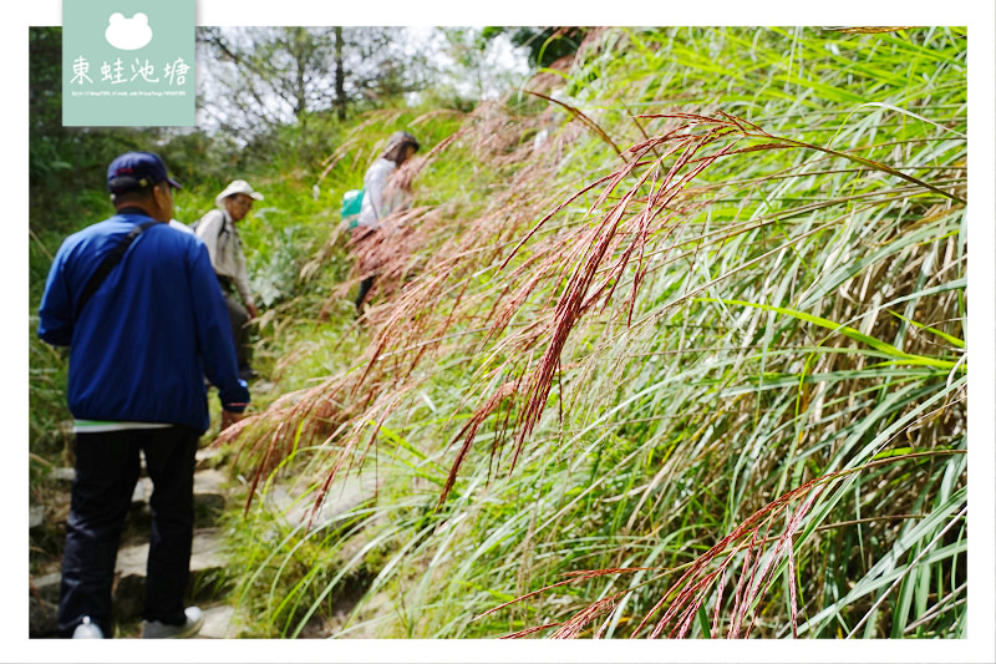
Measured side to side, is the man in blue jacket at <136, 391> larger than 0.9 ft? yes
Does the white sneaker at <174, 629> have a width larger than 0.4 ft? no
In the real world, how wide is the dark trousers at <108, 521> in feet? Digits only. 1.4
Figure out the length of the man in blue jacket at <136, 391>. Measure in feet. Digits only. 5.3
